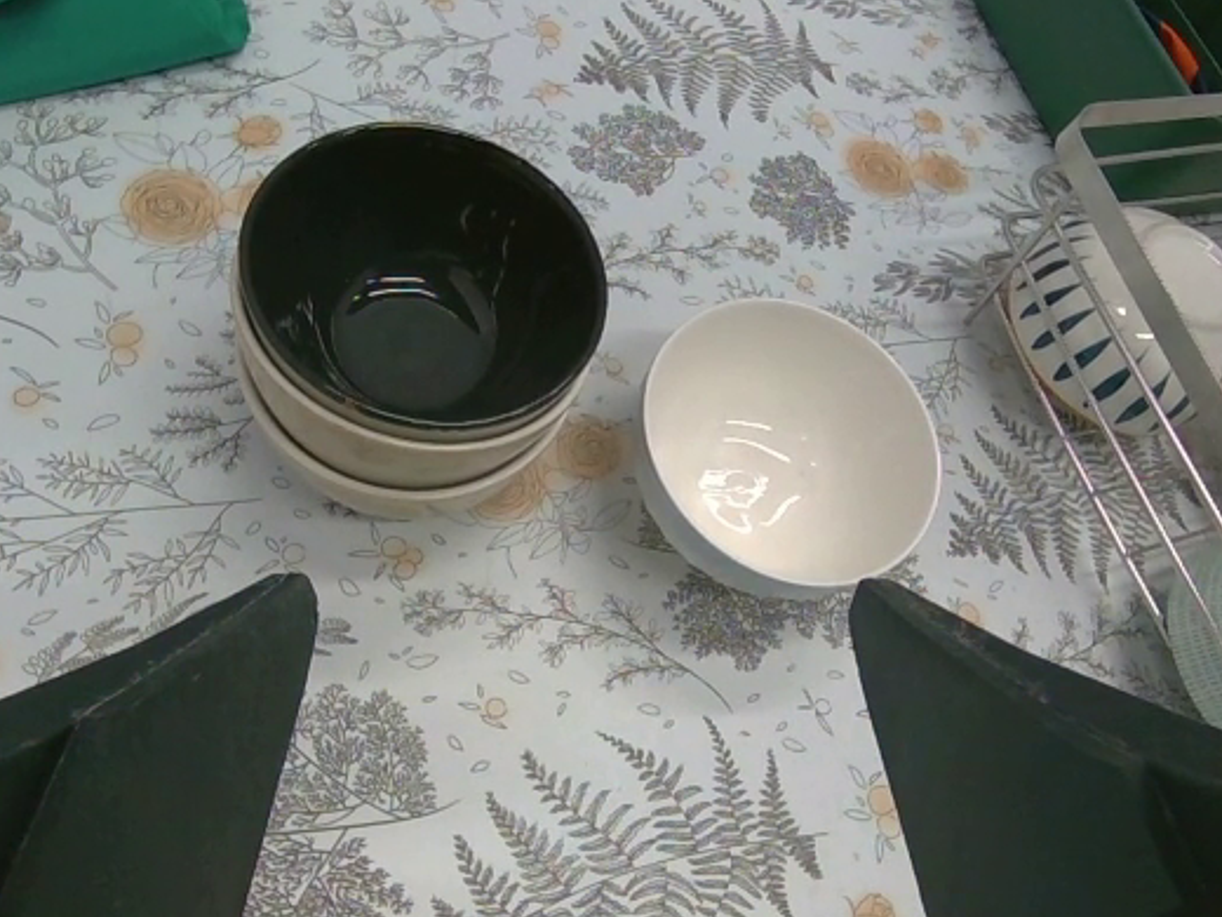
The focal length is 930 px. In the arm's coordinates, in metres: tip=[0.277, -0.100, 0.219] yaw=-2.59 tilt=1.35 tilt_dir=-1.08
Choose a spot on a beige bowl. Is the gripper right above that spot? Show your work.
Beige bowl: pixel (377, 457)
Where the gripper would land: (437, 784)
Offset right in the picture ≈ -0.033 m
Offset up in the picture ≈ 0.079 m
Picture right, in the arm's axes = (cos(yaw), sin(yaw)) = (cos(-2.59), sin(-2.59)) = (-0.852, -0.524)
Picture up, in the arm's axes = (-sin(yaw), cos(yaw)) = (0.524, -0.852)
Move = offset right * picture right + offset up * picture up = -0.033 * (-0.852, -0.524) + 0.079 * (0.524, -0.852) = (0.070, -0.050) m
New position = tip + move = (0.277, -0.100) + (0.070, -0.050) = (0.347, -0.150) m
Length of the move = sqrt(0.070^2 + (-0.050)^2) = 0.086 m
Lined up (within 0.02 m)? 0.086 >= 0.02, so no
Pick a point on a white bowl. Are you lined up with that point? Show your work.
White bowl: pixel (788, 462)
Where the gripper would land: (437, 784)
Offset right in the picture ≈ 0.129 m
Offset up in the picture ≈ 0.128 m
Picture right, in the arm's axes = (cos(yaw), sin(yaw)) = (cos(-2.59), sin(-2.59)) = (-0.852, -0.524)
Picture up, in the arm's axes = (-sin(yaw), cos(yaw)) = (0.524, -0.852)
Move = offset right * picture right + offset up * picture up = 0.129 * (-0.852, -0.524) + 0.128 * (0.524, -0.852) = (-0.043, -0.177) m
New position = tip + move = (0.277, -0.100) + (-0.043, -0.177) = (0.234, -0.277) m
Length of the move = sqrt((-0.043)^2 + (-0.177)^2) = 0.182 m
Lined up (within 0.02 m)? 0.182 >= 0.02, so no
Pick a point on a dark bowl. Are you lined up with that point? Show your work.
Dark bowl: pixel (424, 285)
Where the gripper would land: (437, 784)
Offset right in the picture ≈ -0.025 m
Offset up in the picture ≈ 0.158 m
Picture right, in the arm's axes = (cos(yaw), sin(yaw)) = (cos(-2.59), sin(-2.59)) = (-0.852, -0.524)
Picture up, in the arm's axes = (-sin(yaw), cos(yaw)) = (0.524, -0.852)
Move = offset right * picture right + offset up * picture up = -0.025 * (-0.852, -0.524) + 0.158 * (0.524, -0.852) = (0.104, -0.122) m
New position = tip + move = (0.277, -0.100) + (0.104, -0.122) = (0.381, -0.222) m
Length of the move = sqrt(0.104^2 + (-0.122)^2) = 0.160 m
Lined up (within 0.02 m)? 0.160 >= 0.02, so no
